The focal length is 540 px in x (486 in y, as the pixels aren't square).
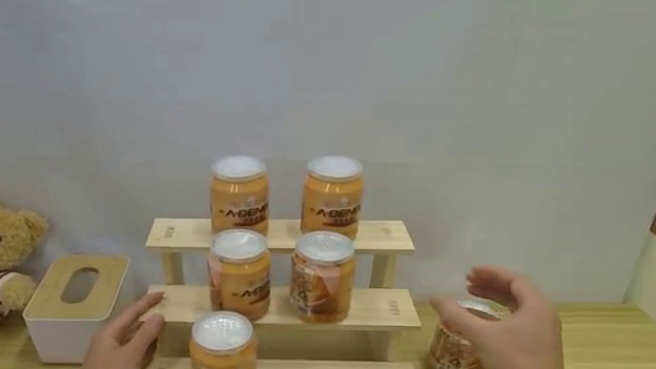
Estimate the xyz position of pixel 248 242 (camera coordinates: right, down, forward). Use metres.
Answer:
(-0.080, 0.064, 0.532)

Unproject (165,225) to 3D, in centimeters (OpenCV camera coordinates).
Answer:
(-19.0, 5.3, 60.9)

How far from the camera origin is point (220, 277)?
1.710 ft

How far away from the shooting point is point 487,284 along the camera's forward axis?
1.734ft

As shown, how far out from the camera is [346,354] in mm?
684

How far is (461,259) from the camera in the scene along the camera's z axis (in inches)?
30.07

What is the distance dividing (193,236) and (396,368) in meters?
0.275

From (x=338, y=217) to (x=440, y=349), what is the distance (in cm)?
21.6

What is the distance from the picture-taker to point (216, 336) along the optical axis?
1.567 feet

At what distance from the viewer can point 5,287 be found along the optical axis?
612 millimetres

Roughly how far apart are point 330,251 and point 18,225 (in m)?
0.411

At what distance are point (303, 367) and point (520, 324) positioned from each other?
0.230 metres

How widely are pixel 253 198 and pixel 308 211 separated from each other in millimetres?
62

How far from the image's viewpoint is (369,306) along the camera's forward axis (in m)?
0.594

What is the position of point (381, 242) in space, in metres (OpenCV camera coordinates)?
(0.060, 0.072, 0.616)

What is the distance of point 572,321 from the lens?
2.544 ft

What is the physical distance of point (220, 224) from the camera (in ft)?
1.888
